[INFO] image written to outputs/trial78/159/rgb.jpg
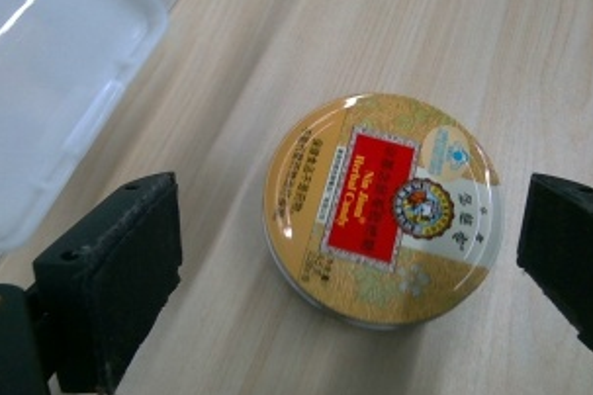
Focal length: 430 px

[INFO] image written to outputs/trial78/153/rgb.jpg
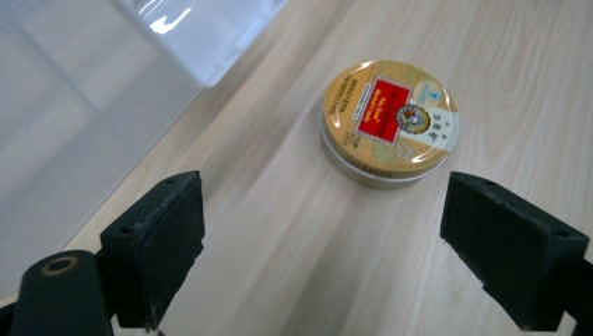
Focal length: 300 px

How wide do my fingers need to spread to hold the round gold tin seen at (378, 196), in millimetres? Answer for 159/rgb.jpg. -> 67
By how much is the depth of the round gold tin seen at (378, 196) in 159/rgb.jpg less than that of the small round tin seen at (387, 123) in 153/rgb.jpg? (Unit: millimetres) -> 28
